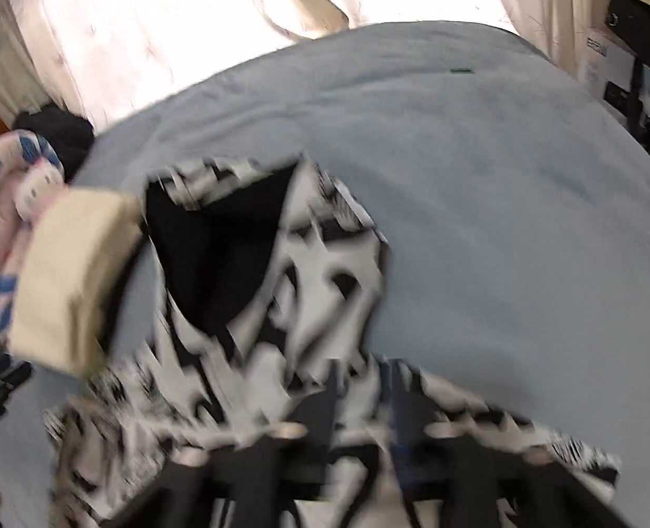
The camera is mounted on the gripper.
depth check: the point at 562,106 vs the black-and-white graffiti-print hooded jacket at pixel 310,292, which is farther The point at 562,106
Which has the lower depth value, the point at 168,154 or the point at 427,153? The point at 427,153
Determine whether the point at 578,205 or the point at 604,355 is closer to the camera. The point at 604,355
